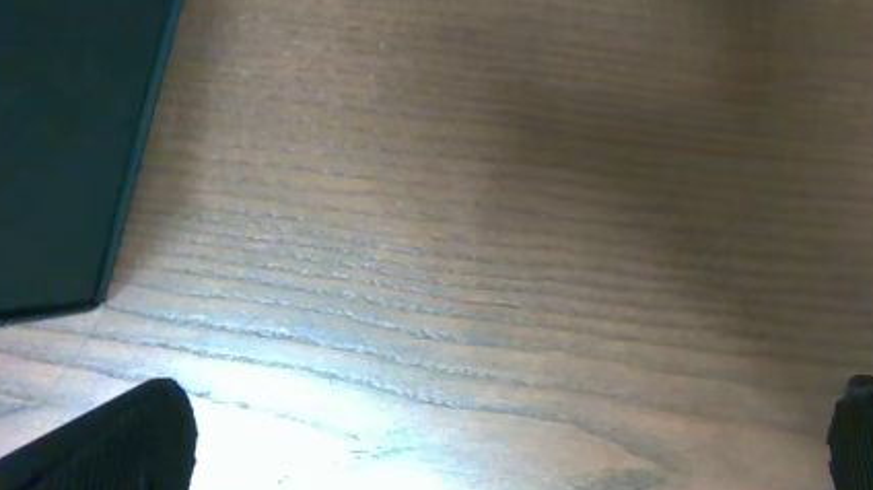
The box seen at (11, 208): lateral and vertical shift needed to align the TCP? Roughly is fine. Answer: Left by 11 cm, up by 0 cm.
How far does the hand have to reach forward to get level with the box? Roughly is fine. Answer: 7 cm.
